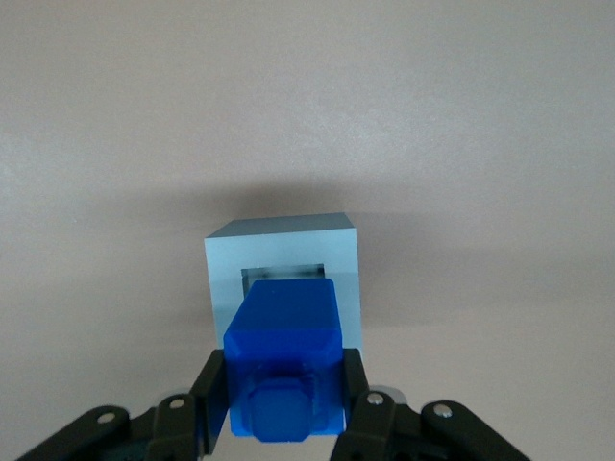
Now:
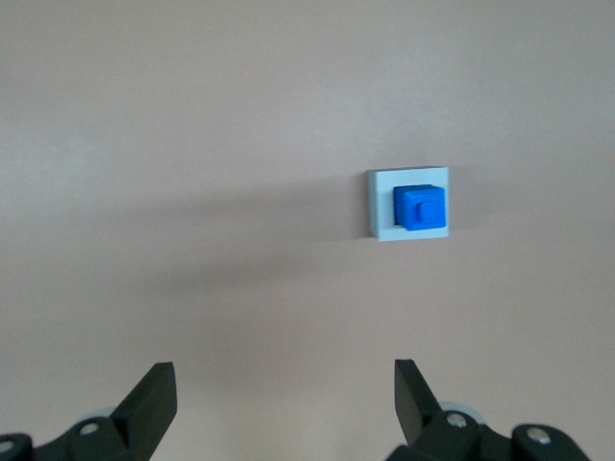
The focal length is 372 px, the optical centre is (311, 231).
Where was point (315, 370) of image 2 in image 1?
out of view
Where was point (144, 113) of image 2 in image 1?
out of view
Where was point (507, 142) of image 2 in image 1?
[484, 174]
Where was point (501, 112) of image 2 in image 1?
[471, 119]
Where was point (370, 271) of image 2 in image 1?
hidden
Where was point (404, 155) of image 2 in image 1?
[294, 194]
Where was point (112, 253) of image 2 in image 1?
out of view
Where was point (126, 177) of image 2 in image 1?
out of view
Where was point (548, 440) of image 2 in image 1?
on the gripper
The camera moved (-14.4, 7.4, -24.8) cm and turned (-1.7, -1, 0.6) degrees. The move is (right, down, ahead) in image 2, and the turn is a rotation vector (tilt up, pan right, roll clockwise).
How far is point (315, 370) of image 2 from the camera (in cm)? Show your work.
Same point in image 1: out of view, so can't triangulate
Depth by eye ≈ 60.7 cm
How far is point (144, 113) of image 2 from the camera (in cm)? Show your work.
Same point in image 1: out of view, so can't triangulate
Depth by eye ≈ 53.3 cm
